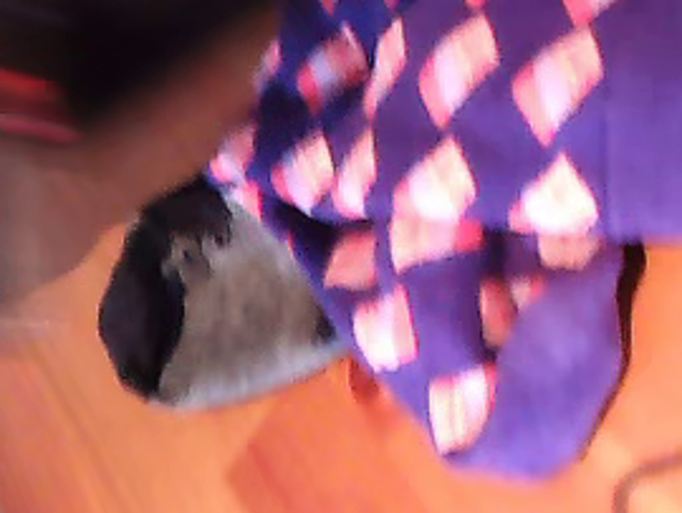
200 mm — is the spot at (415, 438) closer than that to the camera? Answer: no
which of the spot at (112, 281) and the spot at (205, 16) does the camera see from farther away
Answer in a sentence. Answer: Of the spot at (112, 281) and the spot at (205, 16), the more distant from the viewpoint is the spot at (112, 281).
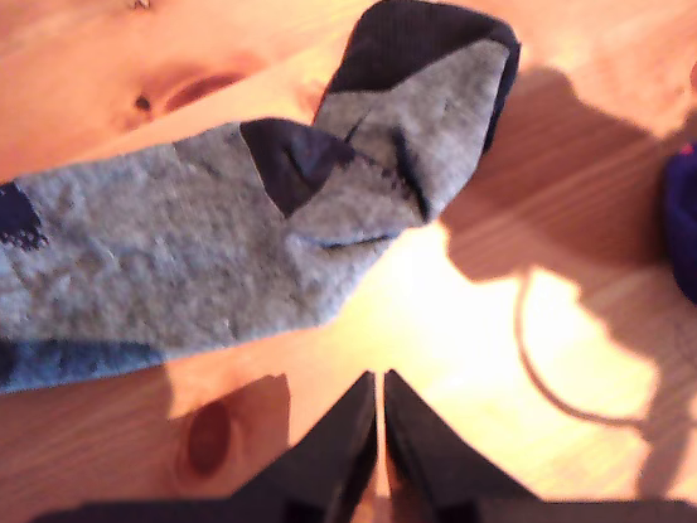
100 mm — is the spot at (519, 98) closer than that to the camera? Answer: no
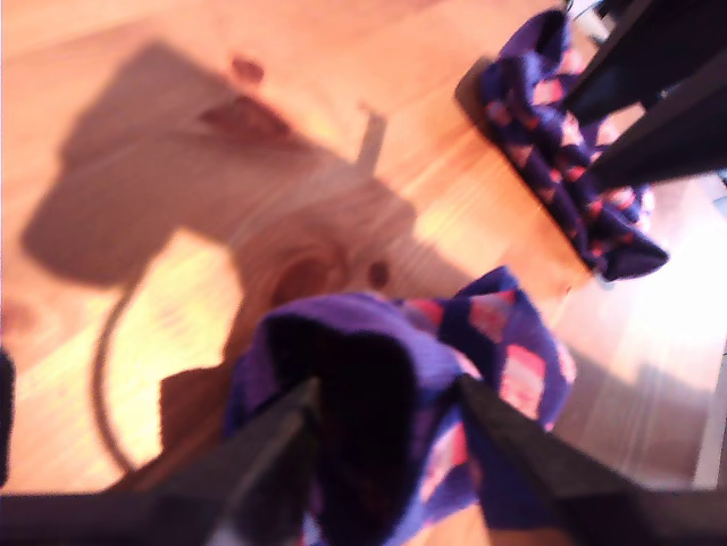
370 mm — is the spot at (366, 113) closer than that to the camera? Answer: yes
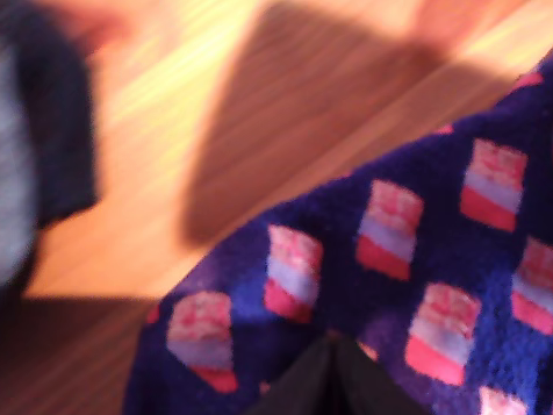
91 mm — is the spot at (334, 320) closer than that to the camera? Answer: no
